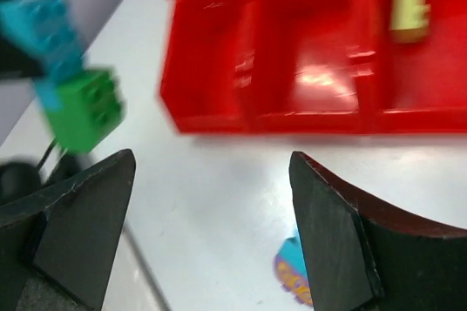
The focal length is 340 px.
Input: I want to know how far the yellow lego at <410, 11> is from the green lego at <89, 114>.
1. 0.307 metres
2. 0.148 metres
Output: 1. 0.307 metres
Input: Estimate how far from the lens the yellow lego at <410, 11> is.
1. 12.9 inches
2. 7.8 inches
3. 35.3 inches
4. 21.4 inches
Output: 1. 12.9 inches
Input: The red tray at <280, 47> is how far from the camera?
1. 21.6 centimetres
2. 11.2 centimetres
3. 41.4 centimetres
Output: 3. 41.4 centimetres
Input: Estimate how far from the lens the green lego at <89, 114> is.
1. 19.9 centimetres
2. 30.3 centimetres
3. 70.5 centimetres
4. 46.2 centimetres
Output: 1. 19.9 centimetres
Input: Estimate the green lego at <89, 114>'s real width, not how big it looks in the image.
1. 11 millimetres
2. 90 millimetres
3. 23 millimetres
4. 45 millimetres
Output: 4. 45 millimetres
